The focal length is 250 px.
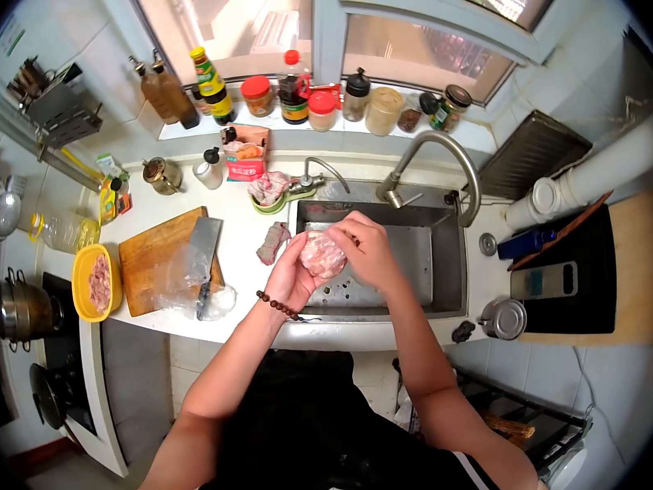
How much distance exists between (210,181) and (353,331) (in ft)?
2.03

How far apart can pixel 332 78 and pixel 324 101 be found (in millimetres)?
107

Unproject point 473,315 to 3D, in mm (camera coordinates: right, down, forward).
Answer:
(490, 236, 711)

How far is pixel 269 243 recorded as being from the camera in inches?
27.51

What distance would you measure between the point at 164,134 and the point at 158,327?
623 millimetres

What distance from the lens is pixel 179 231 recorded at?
69.8cm

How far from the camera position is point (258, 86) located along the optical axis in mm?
545

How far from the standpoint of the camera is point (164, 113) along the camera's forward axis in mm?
578

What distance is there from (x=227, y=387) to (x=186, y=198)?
26.45 inches

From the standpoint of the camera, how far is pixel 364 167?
2.542 feet

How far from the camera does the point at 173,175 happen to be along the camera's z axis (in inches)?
27.33

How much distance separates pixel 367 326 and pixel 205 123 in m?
0.77

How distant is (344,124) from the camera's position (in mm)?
641

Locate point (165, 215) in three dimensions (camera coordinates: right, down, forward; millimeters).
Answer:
(-586, -103, 772)

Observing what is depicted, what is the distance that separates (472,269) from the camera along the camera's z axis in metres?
0.74

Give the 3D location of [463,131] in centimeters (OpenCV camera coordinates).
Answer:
(45.7, -37.0, 67.7)

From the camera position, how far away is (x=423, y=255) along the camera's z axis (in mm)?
971
